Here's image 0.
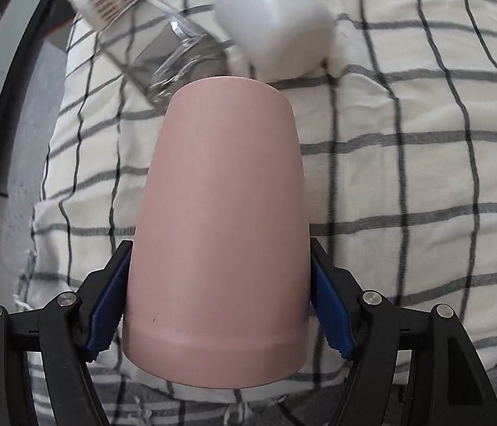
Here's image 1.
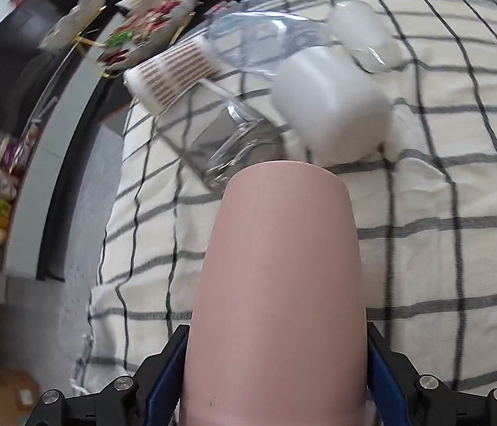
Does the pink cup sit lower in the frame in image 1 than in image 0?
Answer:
yes
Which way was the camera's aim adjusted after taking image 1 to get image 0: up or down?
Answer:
down
